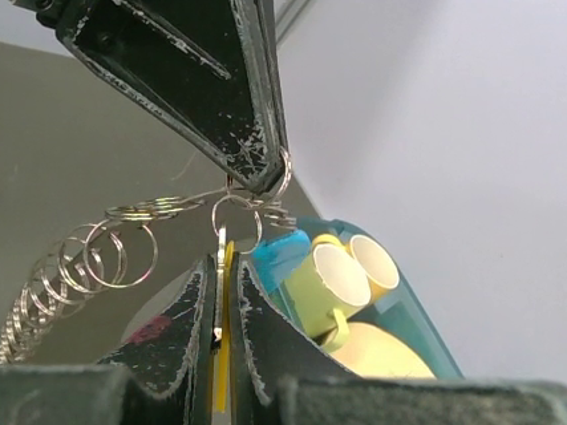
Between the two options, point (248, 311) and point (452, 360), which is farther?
point (452, 360)

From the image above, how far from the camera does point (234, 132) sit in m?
0.168

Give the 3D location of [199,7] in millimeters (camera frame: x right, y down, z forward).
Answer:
(-27, -67, 165)

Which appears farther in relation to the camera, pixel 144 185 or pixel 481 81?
pixel 481 81

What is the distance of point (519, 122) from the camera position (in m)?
0.707

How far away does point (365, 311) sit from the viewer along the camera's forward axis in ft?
2.372

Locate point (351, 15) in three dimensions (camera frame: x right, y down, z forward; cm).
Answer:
(11.3, -33.1, 87.6)

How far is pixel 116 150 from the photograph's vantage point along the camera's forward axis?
0.668 metres

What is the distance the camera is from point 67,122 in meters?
0.642

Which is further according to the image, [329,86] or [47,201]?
[329,86]

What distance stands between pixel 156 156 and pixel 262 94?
22.68 inches

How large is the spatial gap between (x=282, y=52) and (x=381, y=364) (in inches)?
23.54

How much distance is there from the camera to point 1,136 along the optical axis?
560mm

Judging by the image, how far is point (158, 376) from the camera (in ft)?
0.239

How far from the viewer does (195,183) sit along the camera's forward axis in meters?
0.727

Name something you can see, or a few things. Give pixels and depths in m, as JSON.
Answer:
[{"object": "orange-yellow key", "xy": [226, 275], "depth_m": 0.136}]

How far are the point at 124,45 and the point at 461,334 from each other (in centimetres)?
69.6
